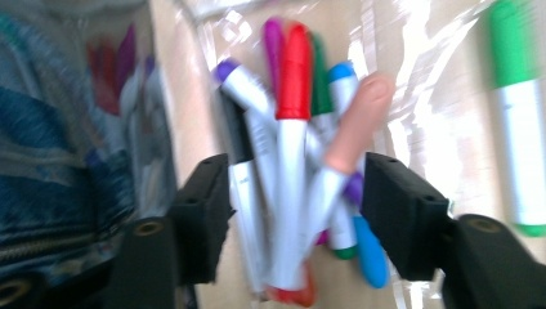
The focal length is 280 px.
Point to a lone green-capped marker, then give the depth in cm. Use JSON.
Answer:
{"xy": [515, 116], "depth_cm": 15.3}

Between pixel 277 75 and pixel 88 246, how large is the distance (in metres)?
0.162

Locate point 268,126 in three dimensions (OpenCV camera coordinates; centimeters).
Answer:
(-0.2, -1.6, 16.0)

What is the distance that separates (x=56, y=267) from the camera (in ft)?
0.512

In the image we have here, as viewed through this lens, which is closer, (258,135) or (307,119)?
(307,119)

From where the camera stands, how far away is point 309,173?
0.148 metres

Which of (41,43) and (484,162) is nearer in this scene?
(484,162)

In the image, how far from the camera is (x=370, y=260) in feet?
0.542

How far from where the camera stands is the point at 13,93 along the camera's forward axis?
18.1 cm

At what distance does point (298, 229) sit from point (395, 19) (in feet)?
0.443

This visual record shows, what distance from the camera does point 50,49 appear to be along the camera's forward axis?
22.8 cm

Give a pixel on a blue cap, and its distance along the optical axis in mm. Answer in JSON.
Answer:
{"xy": [370, 251], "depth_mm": 164}

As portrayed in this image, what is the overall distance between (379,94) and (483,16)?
0.328 feet

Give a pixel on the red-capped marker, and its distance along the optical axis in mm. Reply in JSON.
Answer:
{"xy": [292, 129], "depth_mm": 139}

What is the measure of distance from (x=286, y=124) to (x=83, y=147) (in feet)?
0.534

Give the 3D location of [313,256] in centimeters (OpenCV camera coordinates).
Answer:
(2.7, 6.7, 18.3)

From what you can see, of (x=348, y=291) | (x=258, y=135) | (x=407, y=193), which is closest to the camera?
(x=407, y=193)

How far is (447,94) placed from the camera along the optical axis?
16.7cm

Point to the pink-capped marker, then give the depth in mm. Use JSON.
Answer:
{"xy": [348, 143], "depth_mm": 130}

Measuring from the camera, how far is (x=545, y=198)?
15.6 centimetres

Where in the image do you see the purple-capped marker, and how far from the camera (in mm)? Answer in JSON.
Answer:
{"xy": [249, 86], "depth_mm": 151}

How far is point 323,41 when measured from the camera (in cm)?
17.0

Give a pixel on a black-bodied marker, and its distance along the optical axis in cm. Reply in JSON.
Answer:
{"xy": [241, 180], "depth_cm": 16.6}
